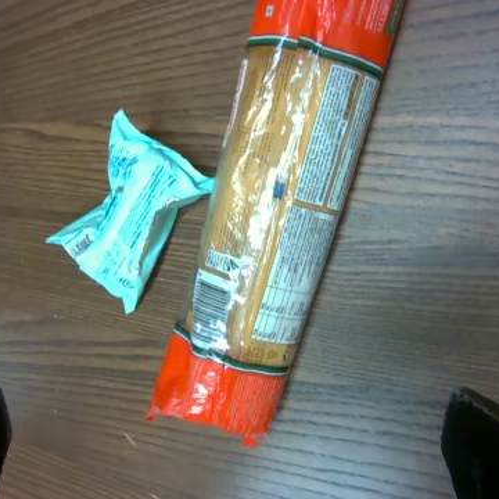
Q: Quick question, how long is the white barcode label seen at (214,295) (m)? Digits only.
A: 0.043
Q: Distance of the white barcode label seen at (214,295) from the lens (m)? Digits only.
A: 0.263
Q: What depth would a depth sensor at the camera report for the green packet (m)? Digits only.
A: 0.312
